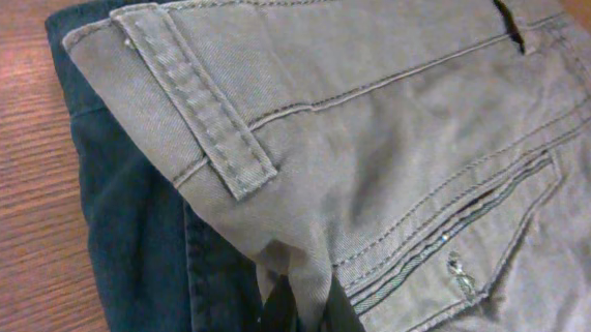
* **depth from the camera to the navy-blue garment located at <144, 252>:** 11 centimeters.
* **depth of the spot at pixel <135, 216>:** 12 centimeters.
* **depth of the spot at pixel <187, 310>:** 11 centimeters.
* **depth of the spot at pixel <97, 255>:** 11 centimeters.
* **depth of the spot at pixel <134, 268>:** 11 centimeters.
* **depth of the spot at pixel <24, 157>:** 14 centimeters.
